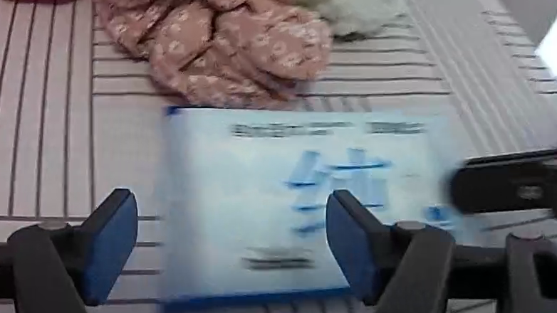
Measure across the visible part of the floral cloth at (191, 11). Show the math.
True span ≈ 9.7 cm
Edge pixels: (95, 11), (310, 11)
Apparent span = 310 - 95 = 215 px
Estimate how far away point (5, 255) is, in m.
0.087
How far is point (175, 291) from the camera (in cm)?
16.0
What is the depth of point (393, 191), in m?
0.188
